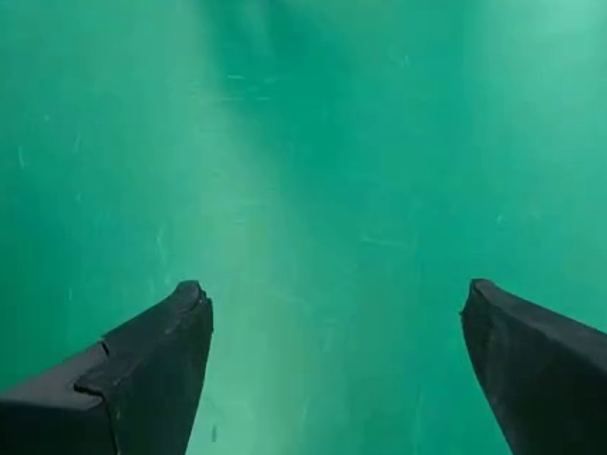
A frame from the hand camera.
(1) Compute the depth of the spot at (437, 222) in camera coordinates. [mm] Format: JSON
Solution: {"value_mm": 228}
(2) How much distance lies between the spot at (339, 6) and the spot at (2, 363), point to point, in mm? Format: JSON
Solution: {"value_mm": 301}
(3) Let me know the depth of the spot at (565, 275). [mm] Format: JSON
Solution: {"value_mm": 206}
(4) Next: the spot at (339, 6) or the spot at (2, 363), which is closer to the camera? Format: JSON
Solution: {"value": "spot at (2, 363)"}
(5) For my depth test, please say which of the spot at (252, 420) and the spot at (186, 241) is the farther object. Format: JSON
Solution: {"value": "spot at (186, 241)"}
